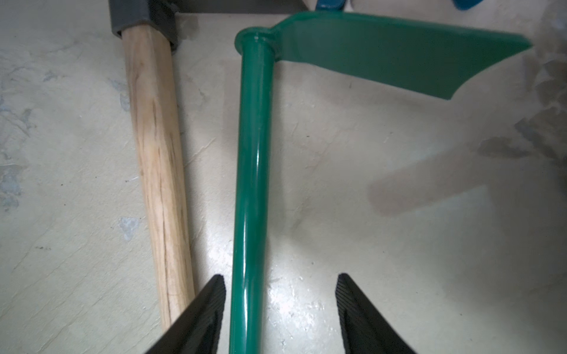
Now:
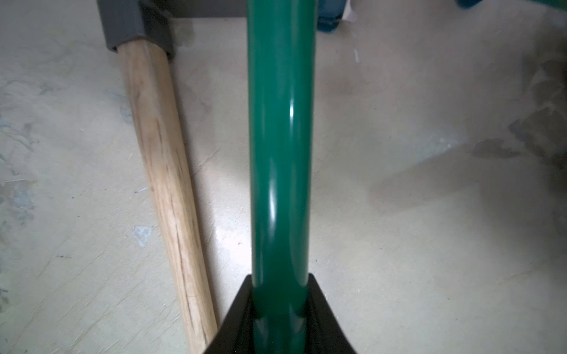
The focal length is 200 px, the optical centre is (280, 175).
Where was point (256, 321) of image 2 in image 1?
moved
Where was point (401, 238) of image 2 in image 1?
[406, 241]
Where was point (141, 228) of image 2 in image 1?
[128, 220]
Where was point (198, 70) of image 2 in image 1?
[199, 62]
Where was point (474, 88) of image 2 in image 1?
[476, 86]
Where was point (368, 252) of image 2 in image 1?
[369, 255]
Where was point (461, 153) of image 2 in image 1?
[466, 151]
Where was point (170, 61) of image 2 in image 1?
[173, 52]
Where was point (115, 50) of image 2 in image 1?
[120, 34]
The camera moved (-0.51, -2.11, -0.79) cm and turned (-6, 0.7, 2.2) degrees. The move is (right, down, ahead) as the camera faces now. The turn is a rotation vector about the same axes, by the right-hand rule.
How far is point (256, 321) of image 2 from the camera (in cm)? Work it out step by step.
In image 1: it moved, so can't triangulate
Estimated depth: about 7.7 cm
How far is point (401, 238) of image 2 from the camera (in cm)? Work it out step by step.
In image 1: (406, 241)
Lens distortion: small
With the camera's turn undone = (406, 241) rotated by (6, -0.7, -2.2) degrees = (401, 213)
Disparity in y = 213 - 238 = -25 px
Pixels from centre = 213 - 175 = 38 px
Depth = (focal length * move down - pixels from centre * move ahead) / disparity = (200 * (-2.11) - 38 * (-0.79)) / (-25) = (-422 - (-30.02)) / (-25) = -391.98 / (-25) = 15.7 cm
